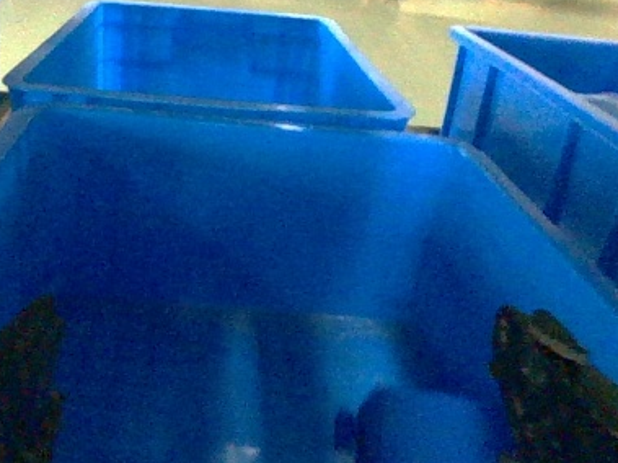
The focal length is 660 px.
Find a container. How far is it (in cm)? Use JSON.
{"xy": [134, 56], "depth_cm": 89.3}
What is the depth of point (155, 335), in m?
0.487
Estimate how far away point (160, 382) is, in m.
0.445
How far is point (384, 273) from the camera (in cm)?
50.4
